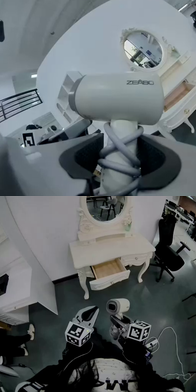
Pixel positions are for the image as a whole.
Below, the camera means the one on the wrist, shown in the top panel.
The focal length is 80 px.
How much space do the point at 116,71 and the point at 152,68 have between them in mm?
508

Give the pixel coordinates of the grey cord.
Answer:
[117,166]

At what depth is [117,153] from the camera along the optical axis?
2.95 inches

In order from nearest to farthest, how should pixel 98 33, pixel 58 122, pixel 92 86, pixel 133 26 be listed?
pixel 92 86 < pixel 133 26 < pixel 98 33 < pixel 58 122

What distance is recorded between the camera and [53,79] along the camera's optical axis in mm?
1939

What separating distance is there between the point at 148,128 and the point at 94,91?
1.354 meters

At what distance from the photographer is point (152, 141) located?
60mm

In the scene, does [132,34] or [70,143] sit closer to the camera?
[70,143]

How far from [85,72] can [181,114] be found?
4.596ft

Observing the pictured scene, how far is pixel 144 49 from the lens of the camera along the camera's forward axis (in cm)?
75.2

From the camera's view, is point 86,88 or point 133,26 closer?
point 86,88

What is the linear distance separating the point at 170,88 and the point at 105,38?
3.631 ft

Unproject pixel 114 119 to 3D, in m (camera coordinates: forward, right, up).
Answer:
(0.092, 0.020, -0.027)

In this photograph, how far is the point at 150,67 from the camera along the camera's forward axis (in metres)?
0.753

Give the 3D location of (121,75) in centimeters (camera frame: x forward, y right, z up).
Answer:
(9.0, 2.9, 2.9)

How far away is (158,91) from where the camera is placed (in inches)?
2.53

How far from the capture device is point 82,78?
11.1cm

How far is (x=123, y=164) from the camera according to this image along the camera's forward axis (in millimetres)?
67
